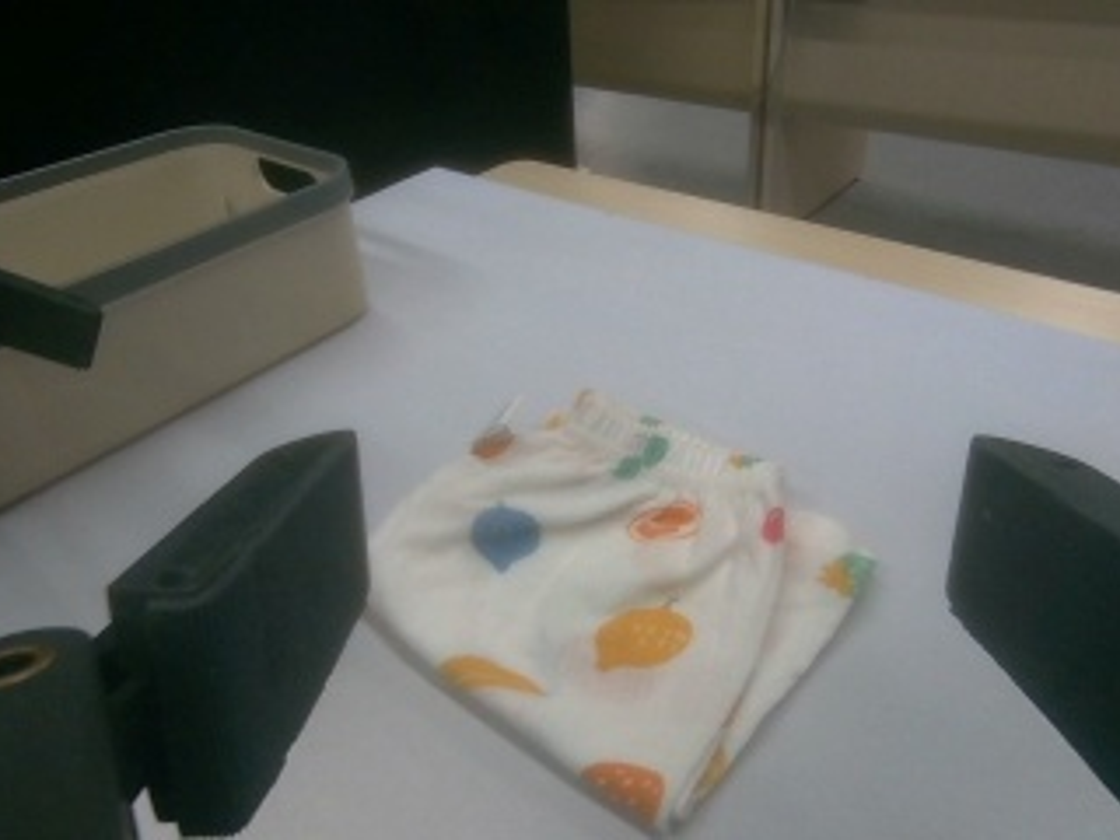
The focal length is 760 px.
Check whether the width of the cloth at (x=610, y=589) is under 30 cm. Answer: yep
